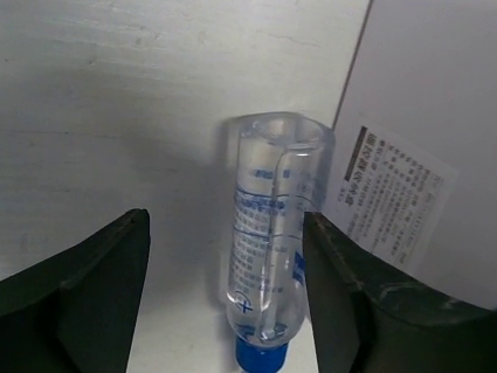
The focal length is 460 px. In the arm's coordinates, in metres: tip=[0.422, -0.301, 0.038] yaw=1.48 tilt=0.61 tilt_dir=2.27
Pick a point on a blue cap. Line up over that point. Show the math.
Blue cap: pixel (261, 357)
Where the gripper would land: (199, 191)
Error right in the picture ≈ 0.015 m
Error up in the picture ≈ -0.070 m
Picture right, in the arm's axes = (cos(yaw), sin(yaw)) = (cos(1.48), sin(1.48)) = (0.091, 0.996)
Picture up, in the arm's axes = (-sin(yaw), cos(yaw)) = (-0.996, 0.091)
Move = error right × picture right + error up × picture up = 0.015 × (0.091, 0.996) + (-0.070) × (-0.996, 0.091) = (0.071, 0.009) m
Goal = tip + move = (0.422, -0.301) + (0.071, 0.009) = (0.493, -0.292) m
Distance to move = √(0.071² + 0.009²) = 0.072 m
Lined up to begin with (within 0.02 m)? 0.072 ≥ 0.02, so no
